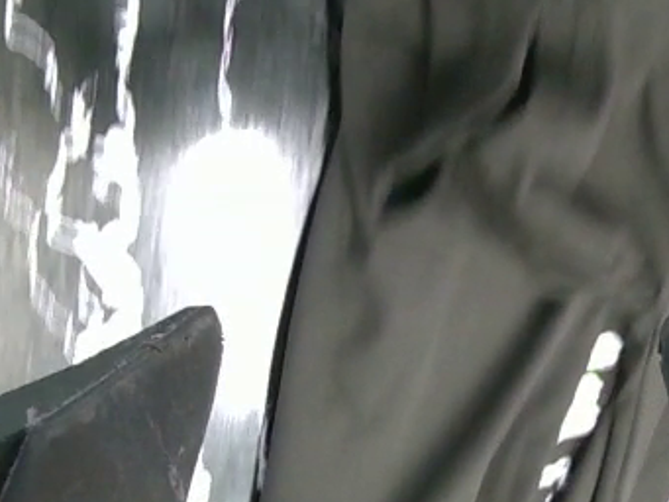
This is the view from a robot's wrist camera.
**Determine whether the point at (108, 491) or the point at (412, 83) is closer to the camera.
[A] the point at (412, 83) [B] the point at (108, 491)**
B

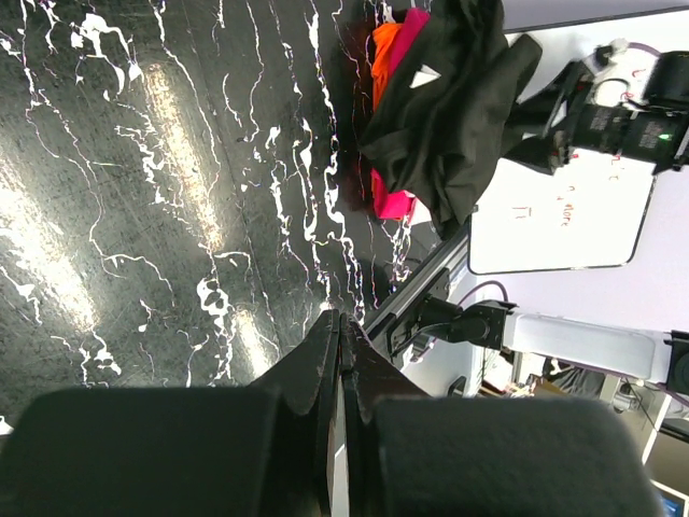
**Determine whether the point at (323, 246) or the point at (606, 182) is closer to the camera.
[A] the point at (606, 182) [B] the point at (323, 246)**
B

